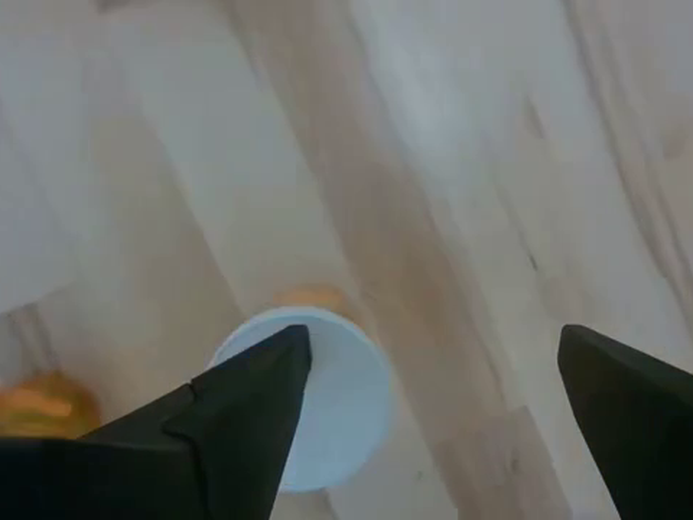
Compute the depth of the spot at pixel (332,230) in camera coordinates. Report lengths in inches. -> 6.9 in
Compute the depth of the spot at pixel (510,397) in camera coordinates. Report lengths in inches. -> 7.1 in
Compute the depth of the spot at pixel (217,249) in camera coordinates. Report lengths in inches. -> 6.9 in
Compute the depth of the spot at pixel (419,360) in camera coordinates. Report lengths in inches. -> 7.0 in
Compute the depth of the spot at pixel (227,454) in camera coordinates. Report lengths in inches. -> 2.7 in
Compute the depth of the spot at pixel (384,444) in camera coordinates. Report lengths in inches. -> 7.1 in
